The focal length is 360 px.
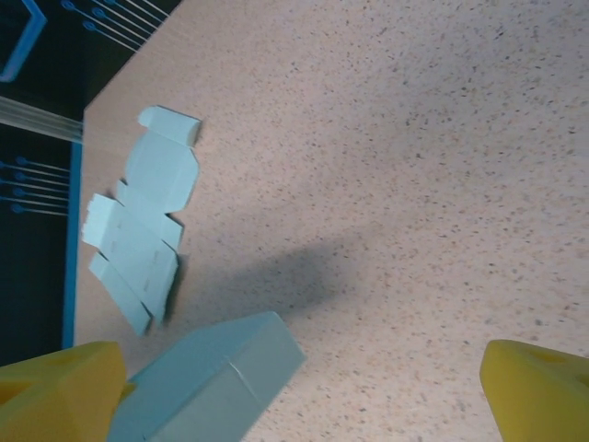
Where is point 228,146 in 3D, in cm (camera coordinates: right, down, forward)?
(-8.4, -9.8, 45.2)

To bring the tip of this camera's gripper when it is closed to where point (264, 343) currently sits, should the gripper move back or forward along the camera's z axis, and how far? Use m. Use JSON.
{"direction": "forward", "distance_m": 0.132}

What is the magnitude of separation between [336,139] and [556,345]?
234mm

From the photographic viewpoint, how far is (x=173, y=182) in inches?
20.50

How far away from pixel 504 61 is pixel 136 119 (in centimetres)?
58.2

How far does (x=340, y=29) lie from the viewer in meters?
0.361

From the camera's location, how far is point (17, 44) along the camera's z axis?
0.637 m

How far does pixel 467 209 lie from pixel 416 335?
0.332ft

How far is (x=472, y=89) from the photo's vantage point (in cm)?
26.9

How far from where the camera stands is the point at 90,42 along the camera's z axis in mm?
648

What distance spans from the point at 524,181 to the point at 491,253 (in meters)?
0.052

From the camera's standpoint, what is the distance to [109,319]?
60.0cm

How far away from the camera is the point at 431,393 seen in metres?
0.259

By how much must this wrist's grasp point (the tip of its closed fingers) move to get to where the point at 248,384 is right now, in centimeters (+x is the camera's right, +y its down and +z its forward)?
(-2.9, 5.8, 11.5)

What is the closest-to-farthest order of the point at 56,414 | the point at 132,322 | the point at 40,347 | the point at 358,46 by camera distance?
the point at 56,414
the point at 358,46
the point at 132,322
the point at 40,347

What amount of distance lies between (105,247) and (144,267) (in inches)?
5.87

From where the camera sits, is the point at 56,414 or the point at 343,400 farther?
the point at 343,400

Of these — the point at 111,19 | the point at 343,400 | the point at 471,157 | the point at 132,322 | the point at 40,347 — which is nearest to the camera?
the point at 471,157

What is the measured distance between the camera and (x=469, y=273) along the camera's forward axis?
9.98 inches

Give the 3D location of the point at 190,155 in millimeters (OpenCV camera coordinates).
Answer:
(-147, -97, 503)

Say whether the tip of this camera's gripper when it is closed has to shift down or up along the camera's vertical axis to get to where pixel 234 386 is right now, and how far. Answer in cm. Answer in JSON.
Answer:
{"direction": "down", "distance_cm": 5.6}

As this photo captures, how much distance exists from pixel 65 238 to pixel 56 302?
0.474 feet

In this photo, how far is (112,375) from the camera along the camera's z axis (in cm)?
9.0

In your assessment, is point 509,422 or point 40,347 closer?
point 509,422

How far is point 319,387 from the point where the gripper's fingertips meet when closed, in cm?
25.3

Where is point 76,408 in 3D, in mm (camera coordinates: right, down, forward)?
(-47, 39, 76)
